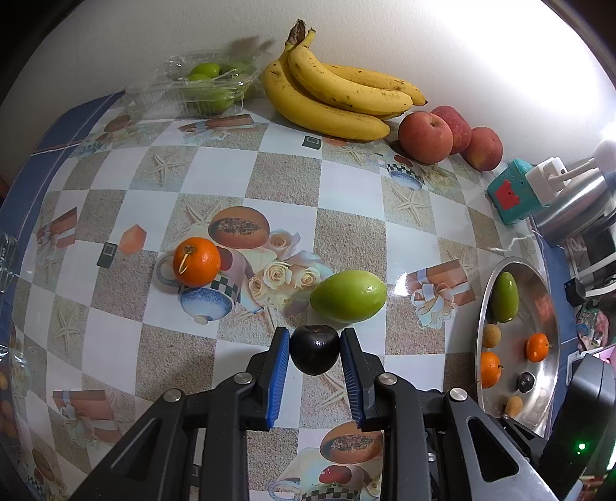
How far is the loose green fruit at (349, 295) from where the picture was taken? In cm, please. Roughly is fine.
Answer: 16
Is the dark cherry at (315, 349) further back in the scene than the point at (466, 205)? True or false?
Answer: false
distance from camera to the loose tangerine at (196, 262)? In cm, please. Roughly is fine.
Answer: 15
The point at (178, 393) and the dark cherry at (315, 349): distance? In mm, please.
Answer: 72
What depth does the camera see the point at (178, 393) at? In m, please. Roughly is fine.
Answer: 0.07
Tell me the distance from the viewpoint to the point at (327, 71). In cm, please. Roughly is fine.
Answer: 20
